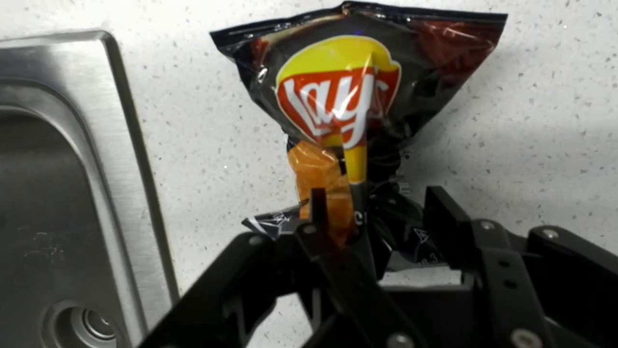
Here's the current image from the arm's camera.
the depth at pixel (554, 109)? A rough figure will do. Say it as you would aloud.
One hundred ninety-four millimetres
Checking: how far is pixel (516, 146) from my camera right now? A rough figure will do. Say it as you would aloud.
Two hundred one millimetres
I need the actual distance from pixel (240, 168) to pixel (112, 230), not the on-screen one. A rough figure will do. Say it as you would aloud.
One hundred four millimetres
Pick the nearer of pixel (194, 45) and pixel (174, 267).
Pixel (194, 45)
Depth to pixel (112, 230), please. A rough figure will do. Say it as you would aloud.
Two hundred forty-four millimetres
